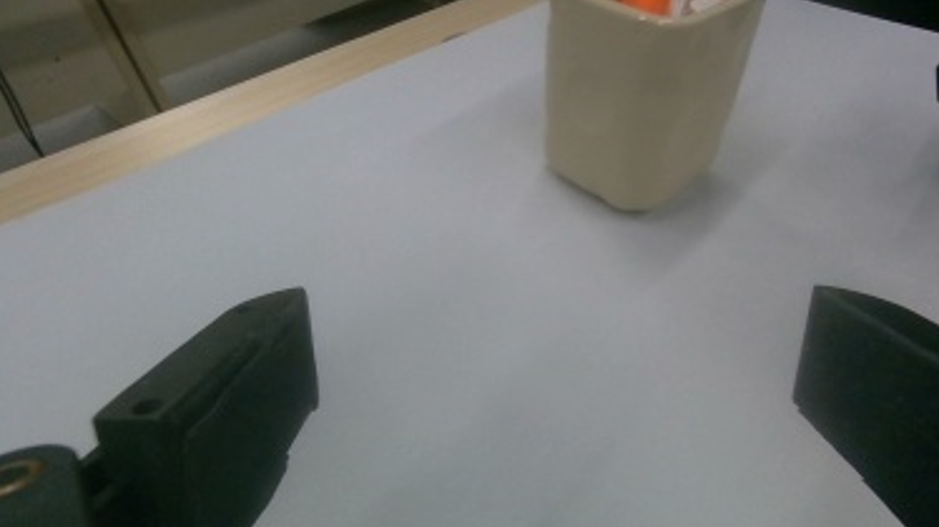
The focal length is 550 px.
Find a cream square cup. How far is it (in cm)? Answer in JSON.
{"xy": [643, 69], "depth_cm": 23.4}
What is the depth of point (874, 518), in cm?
19.0
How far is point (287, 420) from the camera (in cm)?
8.2
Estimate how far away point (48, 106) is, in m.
1.170
